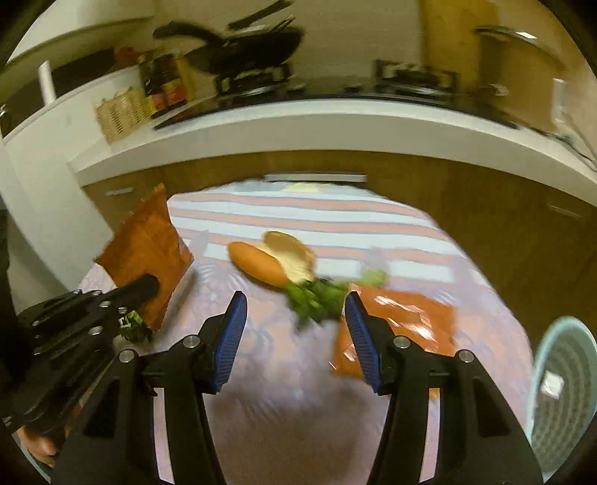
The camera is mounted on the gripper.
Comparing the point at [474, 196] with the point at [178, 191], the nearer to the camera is the point at [474, 196].
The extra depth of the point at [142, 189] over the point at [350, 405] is 28 cm.
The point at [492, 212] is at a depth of 28 cm.
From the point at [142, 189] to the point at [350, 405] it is 53 cm.
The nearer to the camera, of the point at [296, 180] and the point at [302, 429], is the point at [302, 429].
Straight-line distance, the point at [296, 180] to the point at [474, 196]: 28 cm.
